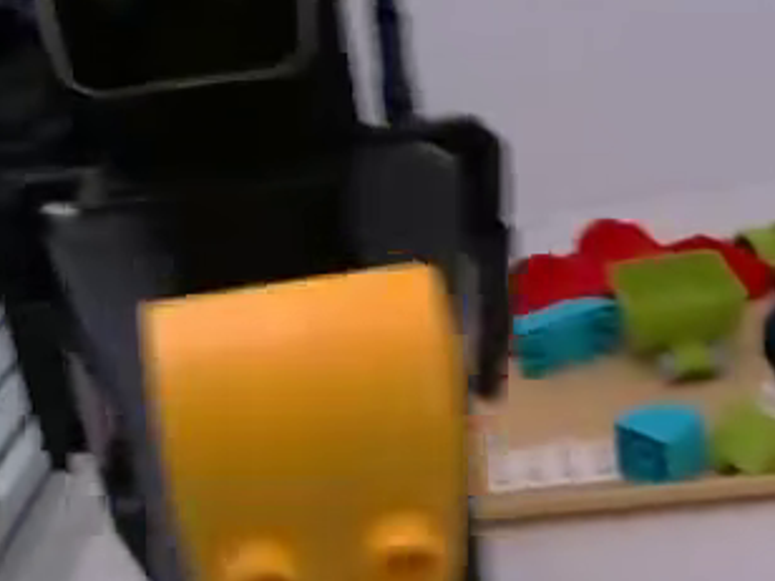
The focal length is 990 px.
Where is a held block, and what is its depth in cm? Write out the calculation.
Position in the image: (315, 456)
Edge pixels: (166, 494), (469, 449)
Size in pixels = sqrt((469 - 166)^2 + (494 - 449)^2) = 306 px
Real size: about 3.2 cm
Distance = focal length * real size / size in pixels = 990 * 3.2 / 306 = 10.4 cm
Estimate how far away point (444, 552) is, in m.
0.106
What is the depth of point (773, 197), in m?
0.752
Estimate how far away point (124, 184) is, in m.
0.180
